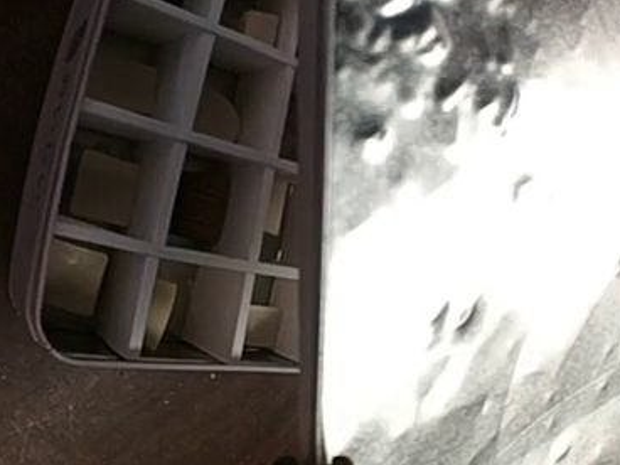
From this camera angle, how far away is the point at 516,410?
13.1cm

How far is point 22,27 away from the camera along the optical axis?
0.211 meters

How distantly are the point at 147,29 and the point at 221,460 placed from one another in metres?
0.225

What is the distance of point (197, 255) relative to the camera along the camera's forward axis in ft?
0.722

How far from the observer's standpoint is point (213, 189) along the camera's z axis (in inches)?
9.98

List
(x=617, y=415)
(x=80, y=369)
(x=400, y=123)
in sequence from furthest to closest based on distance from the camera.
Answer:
1. (x=80, y=369)
2. (x=617, y=415)
3. (x=400, y=123)

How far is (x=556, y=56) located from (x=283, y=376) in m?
0.247

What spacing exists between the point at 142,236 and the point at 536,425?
0.509ft

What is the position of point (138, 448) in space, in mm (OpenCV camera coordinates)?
(-85, 110, 264)

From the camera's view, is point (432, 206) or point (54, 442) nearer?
point (432, 206)

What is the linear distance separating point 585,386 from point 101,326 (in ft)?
0.599

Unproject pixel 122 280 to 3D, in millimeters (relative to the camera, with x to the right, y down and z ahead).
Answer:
(-75, 20, 217)

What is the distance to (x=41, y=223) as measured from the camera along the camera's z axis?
0.185 m

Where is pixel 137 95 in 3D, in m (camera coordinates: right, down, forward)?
(-0.075, -0.059, 0.232)

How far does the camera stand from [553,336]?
0.132 m

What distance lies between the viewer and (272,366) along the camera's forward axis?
0.809ft

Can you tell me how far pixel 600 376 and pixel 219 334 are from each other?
0.154 metres

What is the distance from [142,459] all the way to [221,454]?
4.7 centimetres

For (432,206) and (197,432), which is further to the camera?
(197,432)

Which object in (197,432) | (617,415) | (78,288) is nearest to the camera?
(617,415)

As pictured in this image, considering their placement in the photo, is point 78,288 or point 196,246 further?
point 196,246

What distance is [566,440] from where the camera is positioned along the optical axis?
0.144 meters

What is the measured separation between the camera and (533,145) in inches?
4.58
